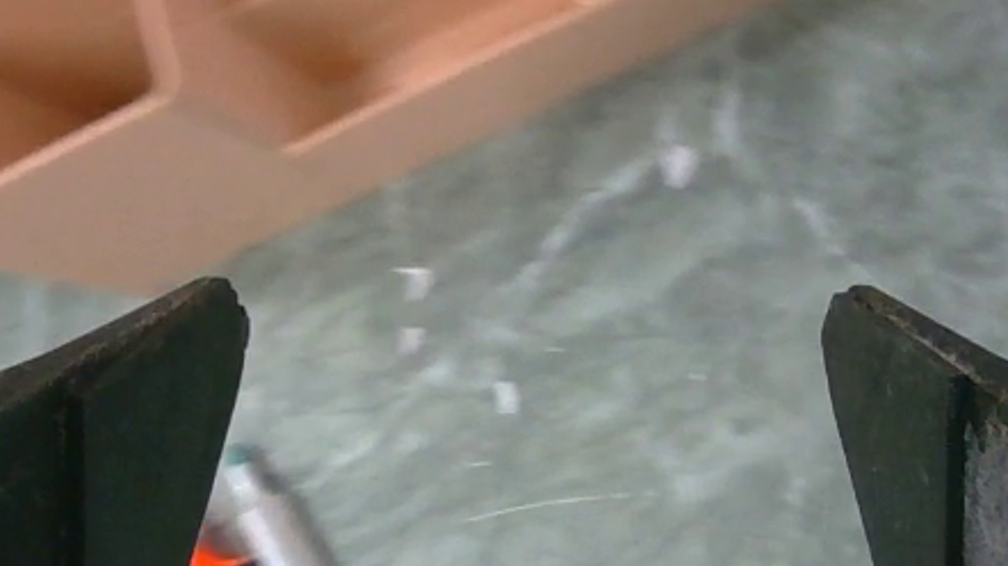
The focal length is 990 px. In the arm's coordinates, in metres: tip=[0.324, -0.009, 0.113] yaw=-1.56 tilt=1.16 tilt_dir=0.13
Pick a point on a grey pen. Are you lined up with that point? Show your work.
Grey pen: at (286, 548)
Spot straight below the gripper: (663, 373)
Error right in the picture ≈ -0.098 m
Error up in the picture ≈ -0.043 m
Picture right, in the arm's axes = (cos(yaw), sin(yaw)) = (cos(-1.56), sin(-1.56)) = (0.011, -1.000)
Picture up, in the arm's axes = (-sin(yaw), cos(yaw)) = (1.000, 0.011)
Move = error right · picture right + error up · picture up = -0.098 · (0.011, -1.000) + (-0.043) · (1.000, 0.011) = (-0.044, 0.098) m
New position = tip + move = (0.324, -0.009) + (-0.044, 0.098) = (0.280, 0.089) m
Distance to move = √((-0.044)² + 0.098²) = 0.107 m
Lined up (within 0.02 m)? 0.107 ≥ 0.02, so no
